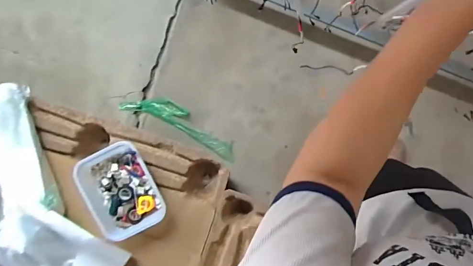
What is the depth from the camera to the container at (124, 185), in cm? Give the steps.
Edge pixels: (98, 151), (141, 232)
Physical span parallel to the image plane ≈ 34.2 cm
Span in the image = √((141 − 98)² + (232 − 151)²) = 92 px
Focal length ≈ 340 px
Depth = focal length × physical span ÷ span in the image = 340 × 34.2 ÷ 92 = 126.4 cm
